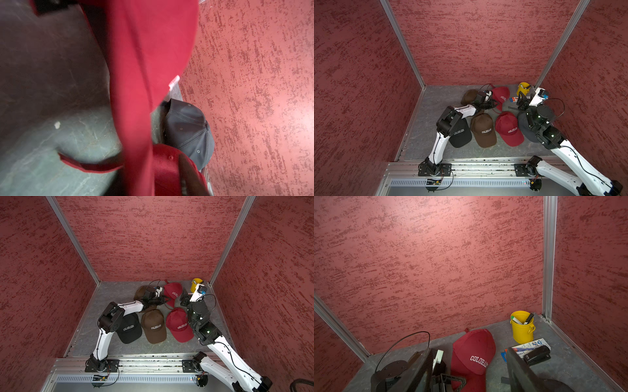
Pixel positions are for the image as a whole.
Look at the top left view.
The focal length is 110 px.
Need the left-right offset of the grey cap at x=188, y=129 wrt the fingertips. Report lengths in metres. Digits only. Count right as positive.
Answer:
0.083
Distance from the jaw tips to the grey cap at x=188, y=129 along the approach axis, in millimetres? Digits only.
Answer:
154
